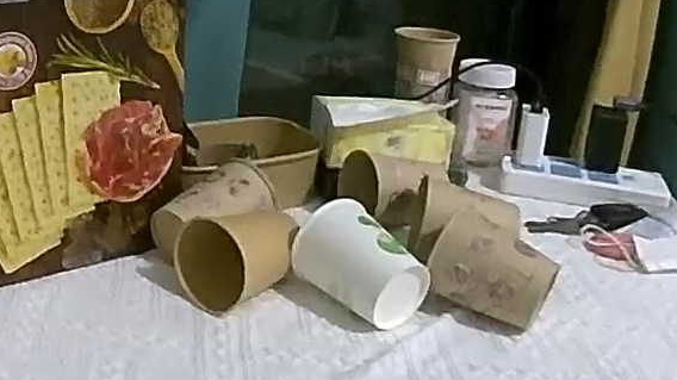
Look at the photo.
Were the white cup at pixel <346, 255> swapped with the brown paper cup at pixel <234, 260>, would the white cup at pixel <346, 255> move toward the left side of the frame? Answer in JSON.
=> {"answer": "yes"}
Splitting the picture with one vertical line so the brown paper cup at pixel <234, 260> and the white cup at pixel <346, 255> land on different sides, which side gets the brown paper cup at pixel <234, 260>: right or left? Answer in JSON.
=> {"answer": "left"}
